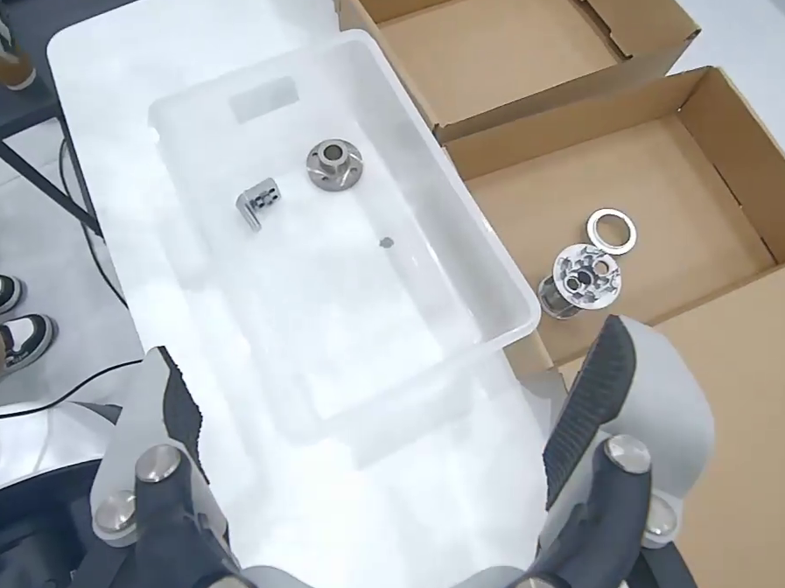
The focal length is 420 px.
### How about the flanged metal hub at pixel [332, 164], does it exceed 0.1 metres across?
No

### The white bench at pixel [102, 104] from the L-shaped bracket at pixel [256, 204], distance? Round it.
0.23 metres

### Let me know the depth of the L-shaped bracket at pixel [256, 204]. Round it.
0.40 metres

